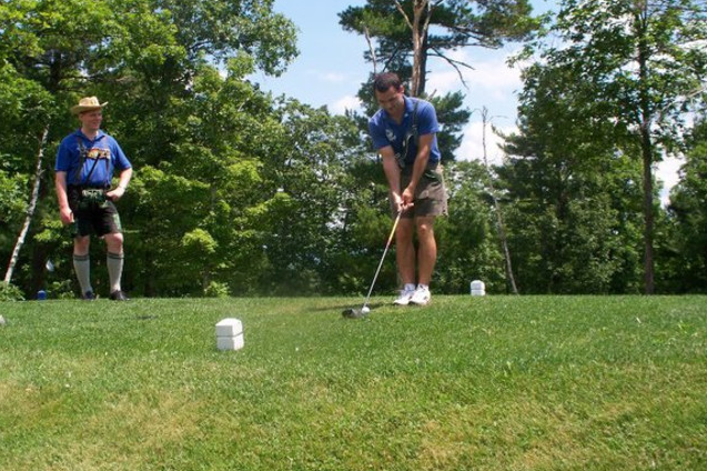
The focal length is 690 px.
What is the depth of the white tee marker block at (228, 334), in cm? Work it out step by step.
Edge pixels: (229, 317), (229, 350)
Actual size ≈ 23.1 cm
Size in the image = 350 − 317 = 33 px
Depth = focal length × actual size / size in the image = 690 × 23.1 / 33 = 483.0 cm
